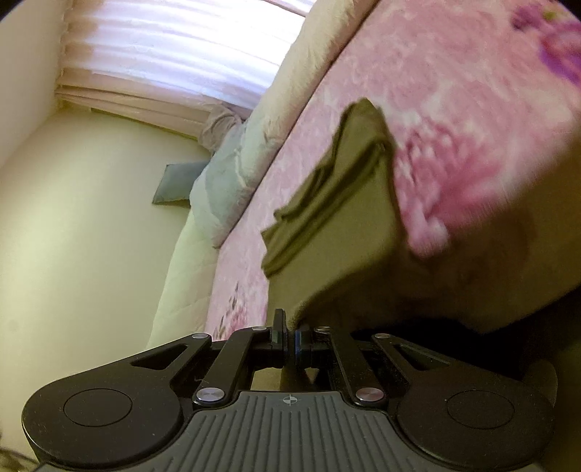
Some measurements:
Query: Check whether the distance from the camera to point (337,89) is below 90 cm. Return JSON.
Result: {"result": true}
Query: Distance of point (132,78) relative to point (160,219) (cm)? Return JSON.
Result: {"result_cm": 119.4}
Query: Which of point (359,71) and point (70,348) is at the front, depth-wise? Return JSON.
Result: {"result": "point (359,71)"}
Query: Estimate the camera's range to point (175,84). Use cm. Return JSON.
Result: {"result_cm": 166.7}
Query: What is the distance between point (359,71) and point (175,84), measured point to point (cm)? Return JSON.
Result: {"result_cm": 181.9}
